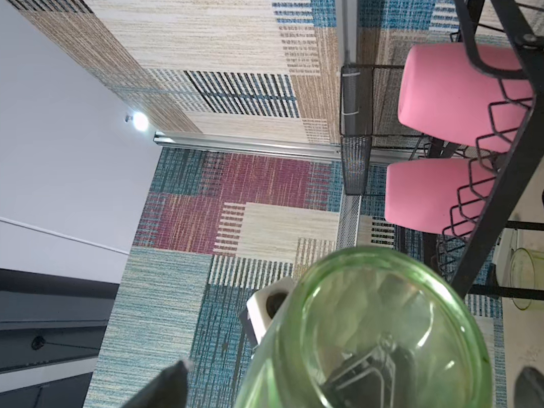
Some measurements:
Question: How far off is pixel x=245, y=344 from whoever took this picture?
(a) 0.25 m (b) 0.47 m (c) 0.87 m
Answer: c

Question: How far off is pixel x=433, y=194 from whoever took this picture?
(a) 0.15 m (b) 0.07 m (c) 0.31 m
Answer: c

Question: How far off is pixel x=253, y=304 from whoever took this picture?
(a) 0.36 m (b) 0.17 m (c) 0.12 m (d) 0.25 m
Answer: d

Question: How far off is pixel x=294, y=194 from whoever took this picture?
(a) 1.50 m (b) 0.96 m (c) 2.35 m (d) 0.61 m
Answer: b

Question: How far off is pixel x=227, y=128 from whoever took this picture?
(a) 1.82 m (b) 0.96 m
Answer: b

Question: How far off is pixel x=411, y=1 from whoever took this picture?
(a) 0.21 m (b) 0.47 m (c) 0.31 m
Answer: b

